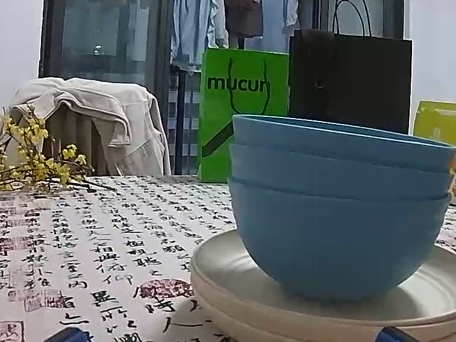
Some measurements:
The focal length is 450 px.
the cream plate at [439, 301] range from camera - 29 cm
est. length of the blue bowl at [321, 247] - 12 cm
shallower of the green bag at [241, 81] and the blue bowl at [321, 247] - the blue bowl
